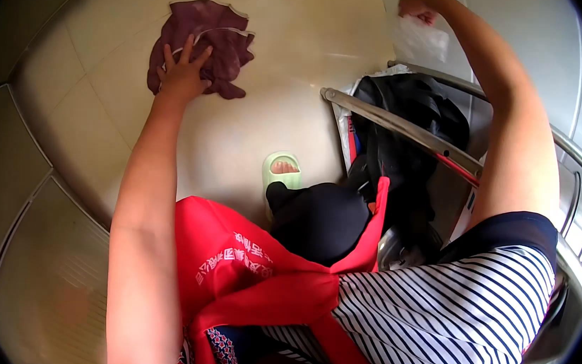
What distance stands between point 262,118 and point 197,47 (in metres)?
0.243

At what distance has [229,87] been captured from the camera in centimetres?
43.1

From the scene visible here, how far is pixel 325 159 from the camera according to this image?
2.210ft

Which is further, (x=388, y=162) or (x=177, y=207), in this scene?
(x=388, y=162)

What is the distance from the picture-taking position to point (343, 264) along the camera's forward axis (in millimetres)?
229

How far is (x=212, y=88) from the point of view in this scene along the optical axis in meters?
0.412

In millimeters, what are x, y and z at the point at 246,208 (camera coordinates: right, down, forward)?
(-139, 83, 668)

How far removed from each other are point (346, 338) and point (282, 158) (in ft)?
1.588

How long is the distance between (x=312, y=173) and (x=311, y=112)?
0.195 meters

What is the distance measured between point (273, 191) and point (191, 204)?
263 millimetres

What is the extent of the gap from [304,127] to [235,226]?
33.3cm

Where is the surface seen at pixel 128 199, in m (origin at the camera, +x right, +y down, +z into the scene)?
(-0.182, 0.022, 0.194)

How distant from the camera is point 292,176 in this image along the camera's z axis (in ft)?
1.935

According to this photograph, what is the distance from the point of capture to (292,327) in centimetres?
18.7

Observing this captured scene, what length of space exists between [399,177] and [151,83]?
0.594 meters

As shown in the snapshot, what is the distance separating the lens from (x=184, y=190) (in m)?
0.555

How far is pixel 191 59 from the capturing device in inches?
14.25

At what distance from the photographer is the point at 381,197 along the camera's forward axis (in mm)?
271

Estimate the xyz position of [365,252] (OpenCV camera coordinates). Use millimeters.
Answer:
(90, 85, 243)

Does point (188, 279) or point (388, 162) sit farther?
point (388, 162)
